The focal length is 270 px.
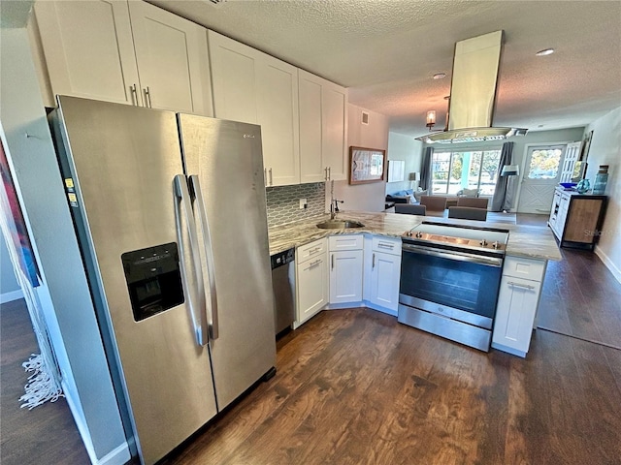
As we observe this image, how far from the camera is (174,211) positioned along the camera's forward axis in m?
1.28

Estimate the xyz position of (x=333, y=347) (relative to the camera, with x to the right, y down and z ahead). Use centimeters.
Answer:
(20, 100, 234)

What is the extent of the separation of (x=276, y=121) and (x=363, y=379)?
2194mm

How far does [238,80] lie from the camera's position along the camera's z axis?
6.61 ft

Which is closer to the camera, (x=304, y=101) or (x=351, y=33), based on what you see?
(x=351, y=33)

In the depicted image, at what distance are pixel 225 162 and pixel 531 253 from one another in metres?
2.17

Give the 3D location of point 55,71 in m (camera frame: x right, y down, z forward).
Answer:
(-1.16, -0.74, 1.23)

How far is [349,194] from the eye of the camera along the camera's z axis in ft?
13.6

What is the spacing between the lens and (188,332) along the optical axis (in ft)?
4.59

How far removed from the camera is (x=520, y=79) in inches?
118

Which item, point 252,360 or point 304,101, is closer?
point 252,360

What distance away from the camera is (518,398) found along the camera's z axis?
179 centimetres

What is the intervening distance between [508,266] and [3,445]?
11.4 ft

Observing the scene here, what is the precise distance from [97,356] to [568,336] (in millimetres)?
3562

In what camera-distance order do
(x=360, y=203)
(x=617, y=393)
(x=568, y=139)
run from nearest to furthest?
(x=617, y=393)
(x=360, y=203)
(x=568, y=139)

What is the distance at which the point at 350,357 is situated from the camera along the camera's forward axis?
2.21m

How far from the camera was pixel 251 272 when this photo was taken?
1.71 meters

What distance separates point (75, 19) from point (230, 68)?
0.89 metres

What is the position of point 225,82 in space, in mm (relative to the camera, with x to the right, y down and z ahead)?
(-611, -1079, 1938)

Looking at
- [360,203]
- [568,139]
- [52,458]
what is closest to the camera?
[52,458]

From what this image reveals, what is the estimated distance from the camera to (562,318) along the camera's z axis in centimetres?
272

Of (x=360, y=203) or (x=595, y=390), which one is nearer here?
(x=595, y=390)

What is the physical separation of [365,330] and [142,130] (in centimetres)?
233
